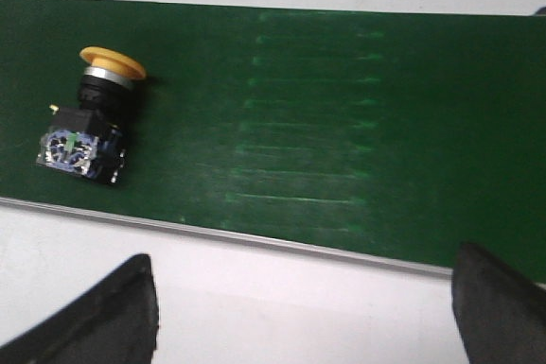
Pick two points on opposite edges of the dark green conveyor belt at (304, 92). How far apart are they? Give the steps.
True span ≈ 14.4 cm
Opposite edges: (299, 241), (307, 11)
Span in pixels = √((307 − 299)² + (241 − 11)²) = 230 px
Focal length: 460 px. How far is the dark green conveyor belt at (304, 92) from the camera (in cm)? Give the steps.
Depth = focal length × true span ÷ span in pixels = 460 × 14.4 ÷ 230 = 28.8 cm
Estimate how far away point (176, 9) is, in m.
0.32
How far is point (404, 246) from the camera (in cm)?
24.3
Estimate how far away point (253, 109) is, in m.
0.28
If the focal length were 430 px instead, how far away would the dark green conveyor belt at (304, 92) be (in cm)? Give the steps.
Depth = focal length × true span ÷ span in pixels = 430 × 14.4 ÷ 230 = 26.9 cm
